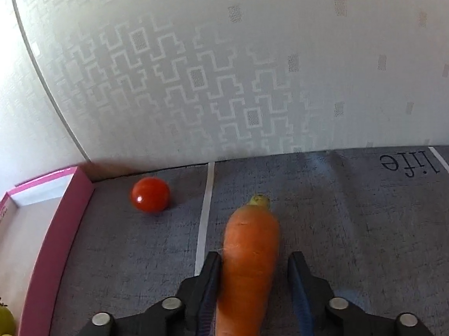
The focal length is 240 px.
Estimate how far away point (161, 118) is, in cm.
16.2
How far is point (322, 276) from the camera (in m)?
0.118
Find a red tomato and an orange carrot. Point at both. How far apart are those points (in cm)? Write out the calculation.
Red tomato: at (151, 193), depth ≈ 15.5 cm
Orange carrot: at (246, 285), depth ≈ 10.1 cm
Difference in the image plane ≈ 7.9 cm
Depth difference = 15.5 − 10.1 = 5.4 cm
Straight-line distance = √(difference in the image plane² + depth difference²) = √(7.9² + 5.4²) = 9.6 cm
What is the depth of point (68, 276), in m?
0.137
